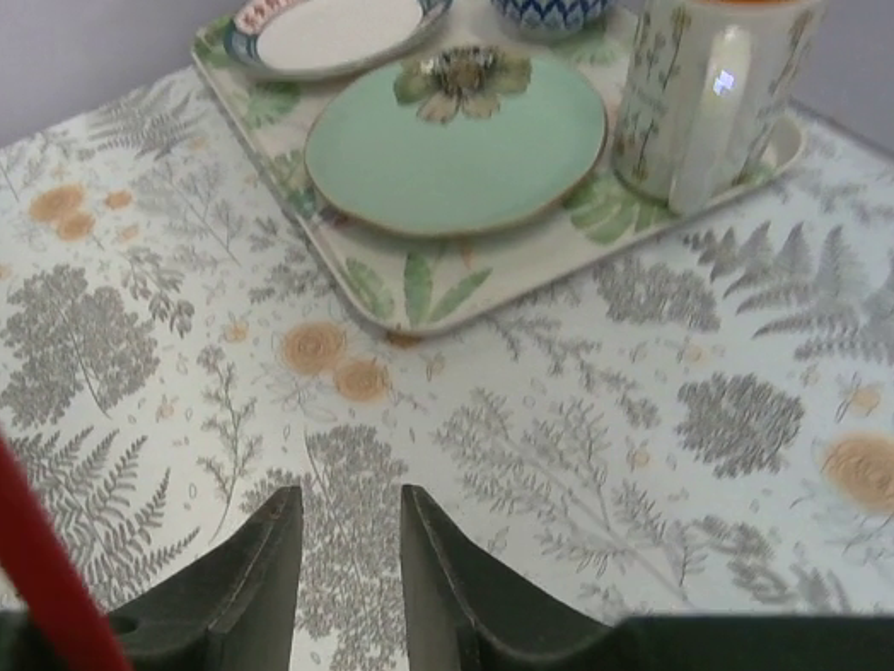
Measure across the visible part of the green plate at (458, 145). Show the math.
Physical size ~ 19.5 cm
Opposite edges: (314, 182), (601, 104)
Apparent size = sqrt((601 - 314)**2 + (182 - 104)**2) = 297 px
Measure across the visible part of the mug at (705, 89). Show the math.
Physical size ~ 8.4 cm
Opposite edges: (631, 59), (776, 118)
Apparent size = sqrt((776 - 631)**2 + (118 - 59)**2) = 157 px
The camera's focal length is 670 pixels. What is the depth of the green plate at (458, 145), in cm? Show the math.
Distance from the camera = focal length * physical size / apparent size = 670 * 19.5 / 297 = 44.0 cm
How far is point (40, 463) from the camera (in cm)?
38.7
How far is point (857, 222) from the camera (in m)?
0.386
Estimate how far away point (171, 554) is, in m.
0.341
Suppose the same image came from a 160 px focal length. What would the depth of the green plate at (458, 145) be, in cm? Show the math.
Distance from the camera = focal length * physical size / apparent size = 160 * 19.5 / 297 = 10.5 cm
